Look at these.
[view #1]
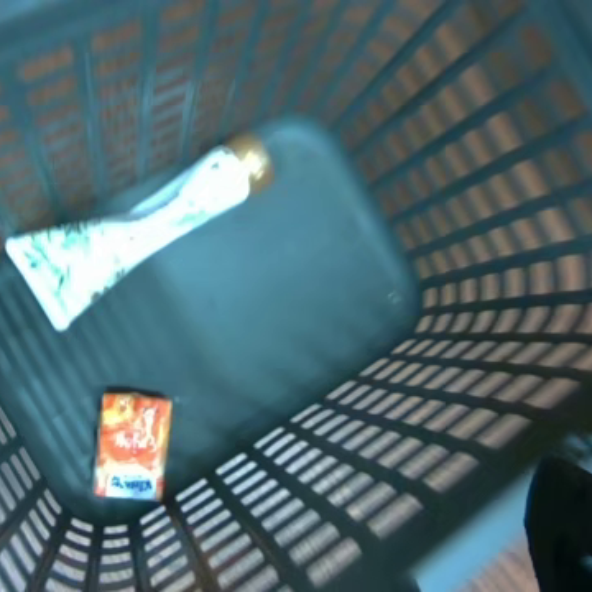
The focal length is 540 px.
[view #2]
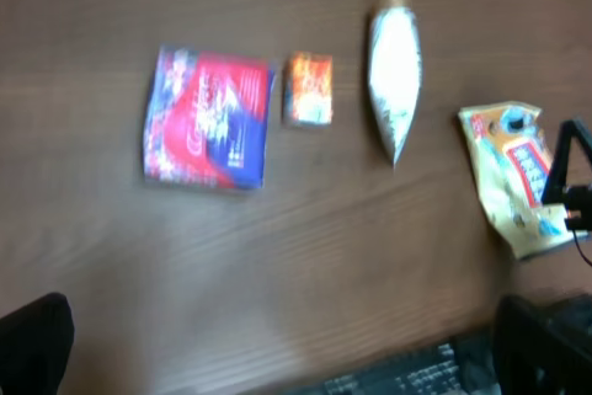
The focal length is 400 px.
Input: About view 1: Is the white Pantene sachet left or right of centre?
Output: Left
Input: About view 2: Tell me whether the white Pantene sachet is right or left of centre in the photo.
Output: Right
